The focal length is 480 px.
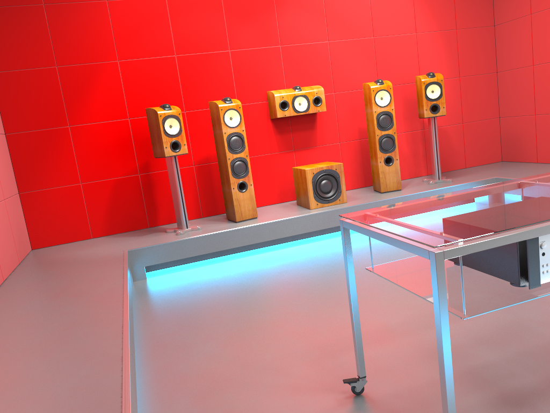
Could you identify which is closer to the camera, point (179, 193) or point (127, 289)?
point (127, 289)

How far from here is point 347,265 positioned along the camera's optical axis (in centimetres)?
169

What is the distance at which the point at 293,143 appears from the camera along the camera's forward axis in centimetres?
471

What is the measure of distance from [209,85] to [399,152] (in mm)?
2124

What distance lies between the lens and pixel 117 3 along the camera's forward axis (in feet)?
13.4

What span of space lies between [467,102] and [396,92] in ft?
2.93

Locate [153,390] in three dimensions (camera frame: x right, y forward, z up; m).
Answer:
(-0.52, 2.02, -0.78)

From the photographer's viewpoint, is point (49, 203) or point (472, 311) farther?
point (49, 203)

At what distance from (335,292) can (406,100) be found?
291cm

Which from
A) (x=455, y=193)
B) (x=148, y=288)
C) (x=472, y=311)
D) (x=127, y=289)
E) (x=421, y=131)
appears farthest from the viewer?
(x=421, y=131)

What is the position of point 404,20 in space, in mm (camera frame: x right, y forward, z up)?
(1330, 4905, 1911)

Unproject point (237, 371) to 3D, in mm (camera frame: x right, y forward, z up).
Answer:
(-166, 2084, -720)

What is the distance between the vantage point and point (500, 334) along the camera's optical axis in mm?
2084

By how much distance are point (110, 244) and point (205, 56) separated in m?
1.89

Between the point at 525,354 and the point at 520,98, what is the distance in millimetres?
3968

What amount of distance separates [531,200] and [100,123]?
3.61m

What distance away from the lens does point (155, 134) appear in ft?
12.7

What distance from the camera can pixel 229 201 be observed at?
4.12 meters

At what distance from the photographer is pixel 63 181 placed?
4133 mm

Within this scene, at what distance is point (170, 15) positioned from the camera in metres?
4.23

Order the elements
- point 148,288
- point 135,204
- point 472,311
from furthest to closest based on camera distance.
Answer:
point 135,204, point 148,288, point 472,311

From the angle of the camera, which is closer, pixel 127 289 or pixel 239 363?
pixel 239 363

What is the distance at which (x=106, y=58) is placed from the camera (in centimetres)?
411
